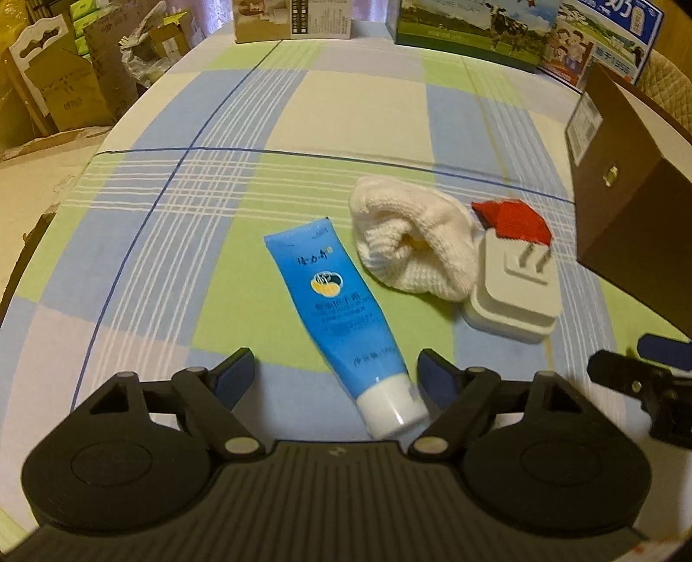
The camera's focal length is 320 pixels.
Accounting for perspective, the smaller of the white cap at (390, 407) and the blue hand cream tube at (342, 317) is the white cap.
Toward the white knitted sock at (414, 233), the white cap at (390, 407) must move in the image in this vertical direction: up.
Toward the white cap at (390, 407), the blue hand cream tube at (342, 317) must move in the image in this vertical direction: down.
